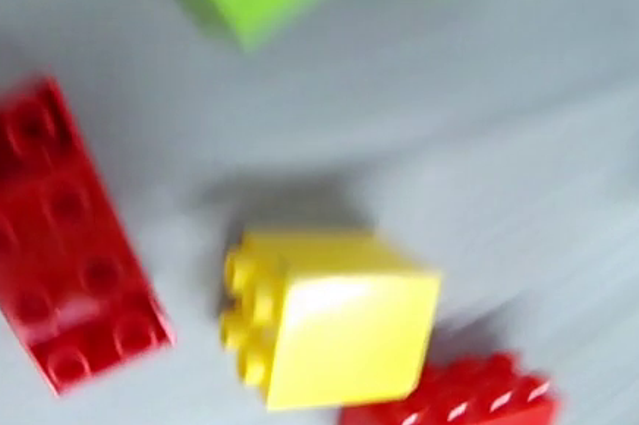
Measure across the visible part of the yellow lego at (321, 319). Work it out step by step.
Physical span ≈ 4.9 cm
Edge pixels: (220, 319), (434, 319)
Apparent span = 434 - 220 = 214 px
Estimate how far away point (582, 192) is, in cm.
18.1
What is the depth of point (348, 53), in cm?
14.3
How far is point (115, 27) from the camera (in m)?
0.126
